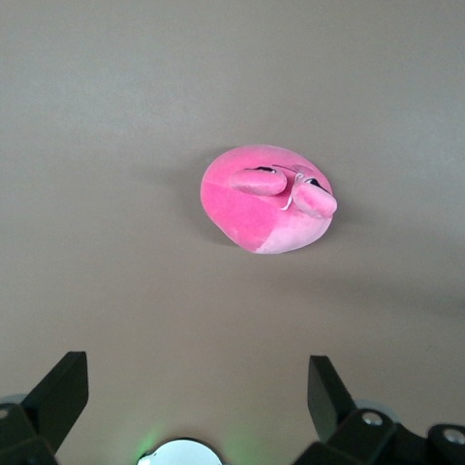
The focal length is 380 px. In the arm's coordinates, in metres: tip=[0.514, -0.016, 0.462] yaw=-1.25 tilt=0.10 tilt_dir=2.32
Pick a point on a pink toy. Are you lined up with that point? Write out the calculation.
Pink toy: pixel (264, 194)
Where the gripper would land: (241, 238)
Error right in the image ≈ 0.034 m
Error up in the image ≈ 0.074 m
Image right, in the arm's axes = (cos(yaw), sin(yaw)) = (cos(-1.25), sin(-1.25)) = (0.315, -0.949)
Image up, in the arm's axes = (-sin(yaw), cos(yaw)) = (0.949, 0.315)
Move = error right * image right + error up * image up = 0.034 * (0.315, -0.949) + 0.074 * (0.949, 0.315) = (0.081, -0.009) m
Goal = tip + move = (0.514, -0.016) + (0.081, -0.009) = (0.595, -0.025) m
Length of the move = sqrt(0.081^2 + (-0.009)^2) = 0.081 m
Lined up (within 0.02 m)? 0.081 >= 0.02, so no
